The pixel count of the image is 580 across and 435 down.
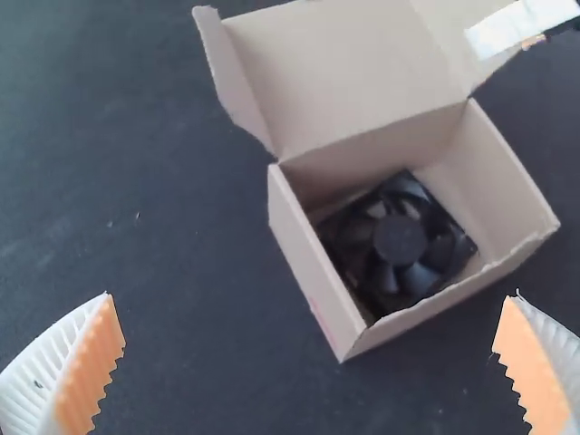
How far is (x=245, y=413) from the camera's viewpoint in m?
0.34

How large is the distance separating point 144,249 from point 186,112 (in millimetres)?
147

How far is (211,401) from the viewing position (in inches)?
13.36

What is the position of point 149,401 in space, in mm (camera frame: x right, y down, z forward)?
(-122, 130, 333)

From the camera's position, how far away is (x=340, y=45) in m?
0.36

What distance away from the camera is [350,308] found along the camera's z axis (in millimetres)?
291

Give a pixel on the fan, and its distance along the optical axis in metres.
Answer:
(394, 244), 0.367 metres

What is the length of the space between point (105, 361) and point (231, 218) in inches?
11.82

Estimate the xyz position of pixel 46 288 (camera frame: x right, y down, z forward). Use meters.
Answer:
(-0.225, 0.053, 0.365)

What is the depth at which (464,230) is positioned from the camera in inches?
16.64

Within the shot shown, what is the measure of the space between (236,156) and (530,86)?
354 millimetres

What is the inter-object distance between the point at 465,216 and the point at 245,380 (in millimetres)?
235

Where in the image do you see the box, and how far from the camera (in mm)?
(304, 263), 347 mm

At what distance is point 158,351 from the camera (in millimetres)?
353

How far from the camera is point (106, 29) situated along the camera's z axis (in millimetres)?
518

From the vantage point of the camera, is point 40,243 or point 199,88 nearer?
point 40,243

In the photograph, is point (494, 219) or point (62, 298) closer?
point (62, 298)

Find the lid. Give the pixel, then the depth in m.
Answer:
(353, 82), 0.356 m

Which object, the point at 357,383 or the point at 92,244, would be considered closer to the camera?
the point at 357,383

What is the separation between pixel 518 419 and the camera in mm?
347
